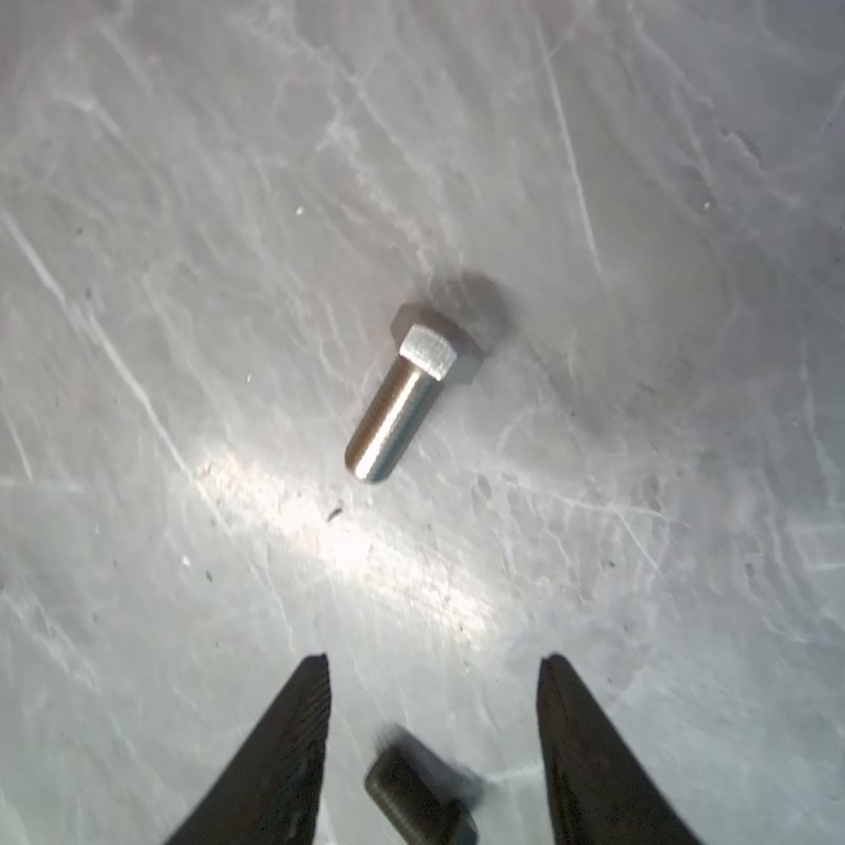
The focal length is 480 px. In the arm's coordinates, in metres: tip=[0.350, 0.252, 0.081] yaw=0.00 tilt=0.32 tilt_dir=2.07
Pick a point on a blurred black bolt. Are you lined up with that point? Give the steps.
Blurred black bolt: at (415, 798)
Spot straight below the gripper: (458, 536)
Error right in the picture ≈ -0.014 m
Error up in the picture ≈ -0.093 m
Picture right, in the arm's axes = (cos(yaw), sin(yaw)) = (cos(0.00), sin(0.00)) = (1.000, 0.000)
Picture up, in the arm's axes = (-sin(yaw), cos(yaw)) = (0.000, 1.000)
Move = error right · picture right + error up · picture up = -0.014 · (1.000, 0.000) + (-0.093) · (0.000, 1.000) = (-0.014, -0.093) m
Goal = tip + move = (0.350, 0.252) + (-0.014, -0.093) = (0.336, 0.159) m
Distance to move = √((-0.014)² + (-0.093)²) = 0.094 m
Lined up (within 0.02 m)? 0.094 ≥ 0.02, so no
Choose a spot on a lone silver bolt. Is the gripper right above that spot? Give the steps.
Lone silver bolt: at (405, 395)
Spot straight below the gripper: (458, 536)
Error right in the picture ≈ -0.014 m
Error up in the picture ≈ 0.047 m
Picture right, in the arm's axes = (cos(yaw), sin(yaw)) = (cos(0.00), sin(0.00)) = (1.000, 0.000)
Picture up, in the arm's axes = (-sin(yaw), cos(yaw)) = (0.000, 1.000)
Move = error right · picture right + error up · picture up = -0.014 · (1.000, 0.000) + 0.047 · (0.000, 1.000) = (-0.014, 0.047) m
Goal = tip + move = (0.350, 0.252) + (-0.014, 0.047) = (0.336, 0.299) m
Distance to move = √((-0.014)² + 0.047²) = 0.049 m
Lined up (within 0.02 m)? 0.049 ≥ 0.02, so no
